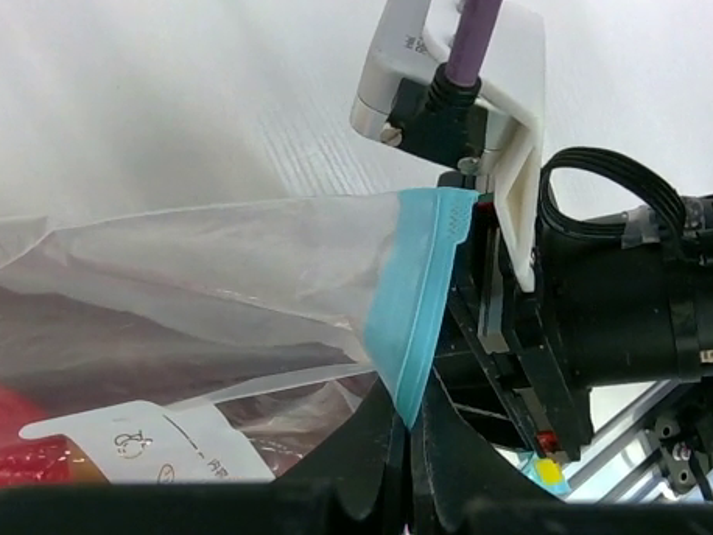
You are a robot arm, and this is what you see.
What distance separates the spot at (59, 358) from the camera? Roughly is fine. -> In camera coordinates, the spot at (59, 358) has a depth of 27 cm.
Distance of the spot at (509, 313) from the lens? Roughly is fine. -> The spot at (509, 313) is at a depth of 17 cm.
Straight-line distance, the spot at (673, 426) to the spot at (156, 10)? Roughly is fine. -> As the crow flies, the spot at (673, 426) to the spot at (156, 10) is 41 cm.
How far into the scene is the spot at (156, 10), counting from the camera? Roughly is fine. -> The distance between the lens and the spot at (156, 10) is 29 cm.
